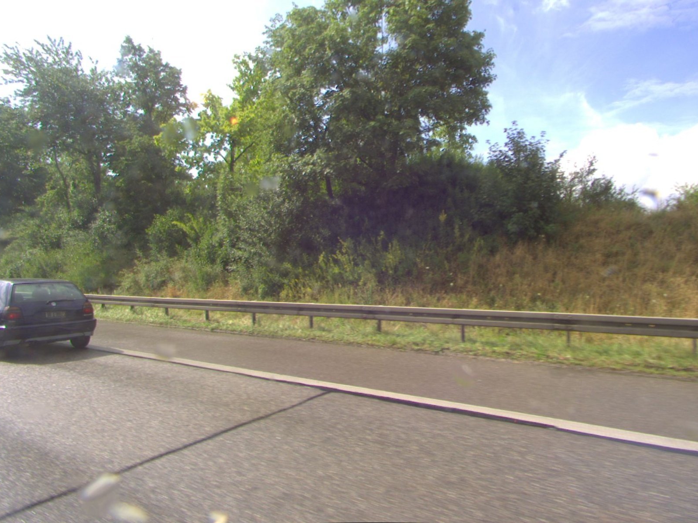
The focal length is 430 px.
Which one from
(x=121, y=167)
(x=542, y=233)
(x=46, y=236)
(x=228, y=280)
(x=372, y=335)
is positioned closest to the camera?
(x=372, y=335)

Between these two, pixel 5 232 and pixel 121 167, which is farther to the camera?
pixel 5 232

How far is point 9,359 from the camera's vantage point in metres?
7.94

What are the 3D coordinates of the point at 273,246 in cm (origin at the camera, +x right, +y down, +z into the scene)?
(-298, -58, 1721)

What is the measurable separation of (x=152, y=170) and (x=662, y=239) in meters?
23.9

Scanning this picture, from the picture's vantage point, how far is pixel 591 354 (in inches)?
281

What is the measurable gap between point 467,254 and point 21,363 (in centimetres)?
1118

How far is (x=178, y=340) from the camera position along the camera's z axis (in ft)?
32.8

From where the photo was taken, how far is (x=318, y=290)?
14.9m

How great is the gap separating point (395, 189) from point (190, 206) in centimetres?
1253

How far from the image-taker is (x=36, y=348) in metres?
8.76

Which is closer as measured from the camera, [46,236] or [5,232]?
[46,236]

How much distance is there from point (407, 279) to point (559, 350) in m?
6.46

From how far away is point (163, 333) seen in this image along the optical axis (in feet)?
36.7

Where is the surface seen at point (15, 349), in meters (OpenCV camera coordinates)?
(-6.67, 1.71, 8.98)

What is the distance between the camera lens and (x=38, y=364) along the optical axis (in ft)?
24.0

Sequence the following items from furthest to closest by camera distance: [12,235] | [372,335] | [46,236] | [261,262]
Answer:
[12,235] → [46,236] → [261,262] → [372,335]

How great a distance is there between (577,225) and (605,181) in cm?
317

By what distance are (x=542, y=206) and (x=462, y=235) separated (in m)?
2.67

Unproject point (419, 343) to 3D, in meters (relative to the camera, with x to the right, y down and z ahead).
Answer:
(1.42, 1.59, 8.54)

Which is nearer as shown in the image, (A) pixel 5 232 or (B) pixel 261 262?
(B) pixel 261 262

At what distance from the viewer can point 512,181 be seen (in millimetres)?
13590

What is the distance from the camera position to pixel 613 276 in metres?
11.6
